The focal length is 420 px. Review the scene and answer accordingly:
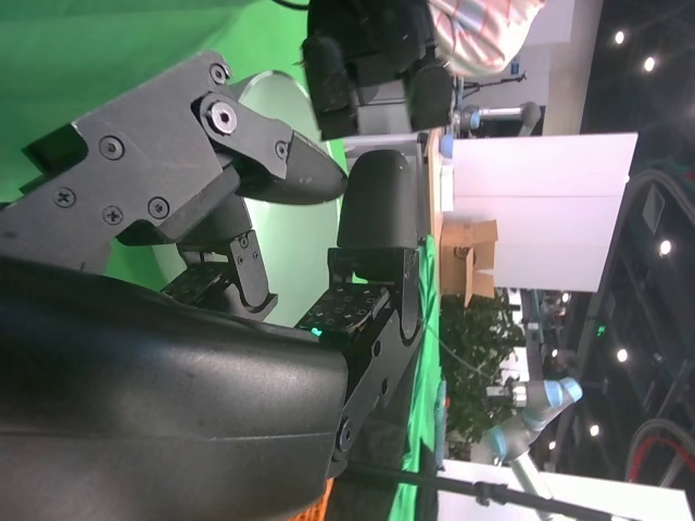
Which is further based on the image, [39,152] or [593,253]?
[593,253]

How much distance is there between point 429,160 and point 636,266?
12.716ft

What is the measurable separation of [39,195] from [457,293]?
8.384 feet

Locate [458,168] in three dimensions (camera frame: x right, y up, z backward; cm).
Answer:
(60.9, 52.1, -242.6)

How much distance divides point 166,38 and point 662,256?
16.450 ft

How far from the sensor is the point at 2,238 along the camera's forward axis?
74 mm

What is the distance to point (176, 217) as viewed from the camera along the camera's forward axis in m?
0.104

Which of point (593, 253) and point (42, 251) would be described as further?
point (593, 253)

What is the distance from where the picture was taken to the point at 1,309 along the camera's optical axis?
6.4 cm

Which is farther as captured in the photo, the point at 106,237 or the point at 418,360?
the point at 418,360

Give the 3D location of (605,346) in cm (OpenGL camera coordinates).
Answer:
(325.7, -113.0, -539.3)

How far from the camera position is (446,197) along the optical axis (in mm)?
2351

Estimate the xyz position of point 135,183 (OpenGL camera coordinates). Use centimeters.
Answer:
(-4.8, 1.7, -9.3)

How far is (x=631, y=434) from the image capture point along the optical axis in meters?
4.974

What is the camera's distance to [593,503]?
1.667 metres

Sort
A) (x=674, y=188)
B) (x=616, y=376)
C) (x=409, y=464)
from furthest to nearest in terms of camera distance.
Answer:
(x=616, y=376)
(x=674, y=188)
(x=409, y=464)

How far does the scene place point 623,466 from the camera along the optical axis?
515.0 cm

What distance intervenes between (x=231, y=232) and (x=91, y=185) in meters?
0.084

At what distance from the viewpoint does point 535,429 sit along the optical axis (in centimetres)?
141.5

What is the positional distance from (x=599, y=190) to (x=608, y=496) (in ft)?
4.994

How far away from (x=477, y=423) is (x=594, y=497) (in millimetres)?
2619

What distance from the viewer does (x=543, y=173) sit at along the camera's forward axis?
2.328 metres

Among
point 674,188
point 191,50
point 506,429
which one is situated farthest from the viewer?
point 674,188
